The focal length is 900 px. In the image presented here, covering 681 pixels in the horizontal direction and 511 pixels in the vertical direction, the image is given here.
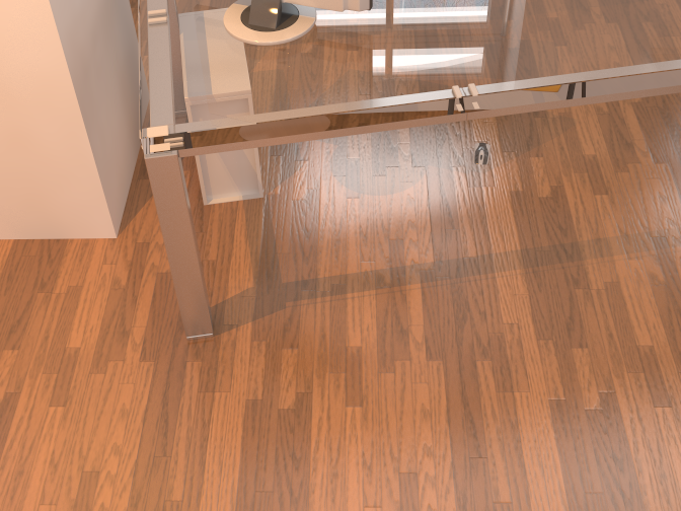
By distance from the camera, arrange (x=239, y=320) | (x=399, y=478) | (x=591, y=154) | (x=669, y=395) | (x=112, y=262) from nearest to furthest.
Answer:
(x=399, y=478) → (x=669, y=395) → (x=239, y=320) → (x=112, y=262) → (x=591, y=154)

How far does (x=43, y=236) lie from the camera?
2844 millimetres

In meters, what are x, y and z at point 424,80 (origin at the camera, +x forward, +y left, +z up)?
(2.13, -0.20, 0.42)

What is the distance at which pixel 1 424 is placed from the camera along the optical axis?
239 centimetres

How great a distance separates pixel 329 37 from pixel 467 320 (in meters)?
0.90

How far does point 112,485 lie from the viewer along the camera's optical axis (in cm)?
226

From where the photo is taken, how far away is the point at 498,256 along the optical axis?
276 centimetres

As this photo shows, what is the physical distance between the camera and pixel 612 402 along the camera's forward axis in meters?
2.40

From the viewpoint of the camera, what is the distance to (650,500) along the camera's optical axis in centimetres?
221

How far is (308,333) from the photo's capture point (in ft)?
8.44

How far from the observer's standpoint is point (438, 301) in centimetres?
264

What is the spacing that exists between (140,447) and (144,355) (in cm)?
29

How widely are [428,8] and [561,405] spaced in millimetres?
1096

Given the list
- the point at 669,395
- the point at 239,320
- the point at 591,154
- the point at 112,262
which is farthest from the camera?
the point at 591,154

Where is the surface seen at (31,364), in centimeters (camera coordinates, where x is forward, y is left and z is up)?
(252, 87, -31)

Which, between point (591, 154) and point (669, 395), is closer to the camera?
point (669, 395)

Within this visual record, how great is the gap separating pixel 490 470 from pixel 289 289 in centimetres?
80

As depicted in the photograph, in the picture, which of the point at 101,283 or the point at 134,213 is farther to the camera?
the point at 134,213

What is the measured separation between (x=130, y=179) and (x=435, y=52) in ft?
4.15

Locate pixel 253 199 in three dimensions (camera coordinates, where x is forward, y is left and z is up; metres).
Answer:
(2.95, 0.29, 0.19)

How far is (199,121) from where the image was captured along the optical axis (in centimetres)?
205

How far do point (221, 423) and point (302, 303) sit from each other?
0.45 metres

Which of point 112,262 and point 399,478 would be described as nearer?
point 399,478
